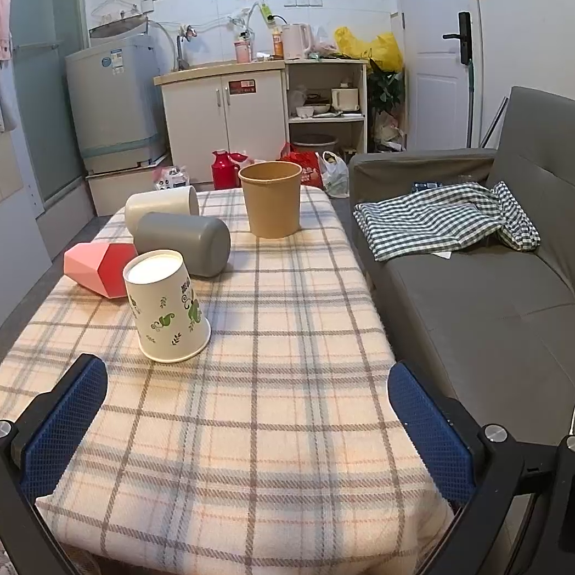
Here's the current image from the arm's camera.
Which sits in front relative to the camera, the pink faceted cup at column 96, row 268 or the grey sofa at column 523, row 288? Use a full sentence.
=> When the pink faceted cup at column 96, row 268 and the grey sofa at column 523, row 288 are compared by distance to the camera, the closer is the pink faceted cup.
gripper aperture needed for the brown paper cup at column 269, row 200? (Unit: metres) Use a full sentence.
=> The real width of the brown paper cup at column 269, row 200 is roughly 0.076 metres.
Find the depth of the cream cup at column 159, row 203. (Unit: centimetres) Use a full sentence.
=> The camera is separated from the cream cup at column 159, row 203 by 46.8 centimetres.
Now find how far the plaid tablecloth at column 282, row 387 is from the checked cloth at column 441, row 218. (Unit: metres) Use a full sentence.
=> The 3D distance between the checked cloth at column 441, row 218 and the plaid tablecloth at column 282, row 387 comes to 0.783 metres.
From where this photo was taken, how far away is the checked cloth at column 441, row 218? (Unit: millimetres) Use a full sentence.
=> Relative to the camera, the checked cloth at column 441, row 218 sits at a depth of 819 millimetres.
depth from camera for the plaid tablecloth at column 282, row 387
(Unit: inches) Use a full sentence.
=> The plaid tablecloth at column 282, row 387 appears at a camera distance of 10.1 inches.
